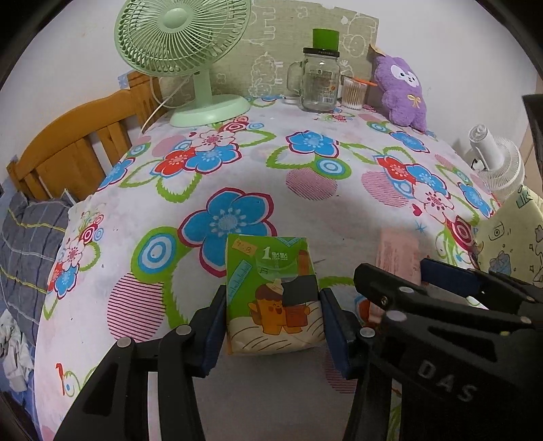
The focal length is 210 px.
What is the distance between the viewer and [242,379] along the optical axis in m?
0.100

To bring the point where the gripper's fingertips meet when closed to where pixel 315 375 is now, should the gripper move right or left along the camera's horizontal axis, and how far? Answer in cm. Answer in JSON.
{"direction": "right", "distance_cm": 2.5}

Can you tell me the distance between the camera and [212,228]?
17.1 cm

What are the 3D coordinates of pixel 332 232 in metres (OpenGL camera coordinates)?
(0.048, 0.004, -0.168)

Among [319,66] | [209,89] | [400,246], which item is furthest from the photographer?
[209,89]

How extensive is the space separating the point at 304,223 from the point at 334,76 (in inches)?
13.31

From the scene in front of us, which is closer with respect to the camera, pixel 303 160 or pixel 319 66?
pixel 303 160

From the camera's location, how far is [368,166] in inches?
9.24

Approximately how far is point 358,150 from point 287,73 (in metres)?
0.315

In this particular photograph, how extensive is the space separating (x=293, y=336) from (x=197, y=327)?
4.6 centimetres

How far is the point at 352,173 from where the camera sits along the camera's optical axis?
0.222 metres

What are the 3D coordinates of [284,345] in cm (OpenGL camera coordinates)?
(0.5, -5.2, -9.1)

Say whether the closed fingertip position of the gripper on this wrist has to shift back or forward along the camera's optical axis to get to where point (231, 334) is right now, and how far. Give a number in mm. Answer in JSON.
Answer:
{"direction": "back", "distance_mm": 42}

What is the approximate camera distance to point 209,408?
0.284ft

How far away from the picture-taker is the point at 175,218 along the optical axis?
0.178m

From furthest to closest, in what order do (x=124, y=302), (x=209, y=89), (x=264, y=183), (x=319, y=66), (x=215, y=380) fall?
(x=209, y=89), (x=319, y=66), (x=264, y=183), (x=124, y=302), (x=215, y=380)

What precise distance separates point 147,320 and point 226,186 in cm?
14.6

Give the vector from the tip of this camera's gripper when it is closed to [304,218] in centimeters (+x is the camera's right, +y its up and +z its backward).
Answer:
(2.6, 5.1, -4.7)

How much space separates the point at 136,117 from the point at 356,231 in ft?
1.988

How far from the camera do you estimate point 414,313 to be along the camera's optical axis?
0.063 m

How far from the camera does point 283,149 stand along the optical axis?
0.253 meters

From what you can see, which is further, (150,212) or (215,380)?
(150,212)

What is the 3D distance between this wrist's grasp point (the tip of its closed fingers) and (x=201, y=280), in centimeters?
5.2

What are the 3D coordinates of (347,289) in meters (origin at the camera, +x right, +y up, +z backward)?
(0.051, -0.036, -0.136)

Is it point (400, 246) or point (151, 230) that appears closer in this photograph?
point (400, 246)

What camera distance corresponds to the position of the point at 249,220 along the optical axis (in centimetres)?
17.6

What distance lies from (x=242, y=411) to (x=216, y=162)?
0.247m
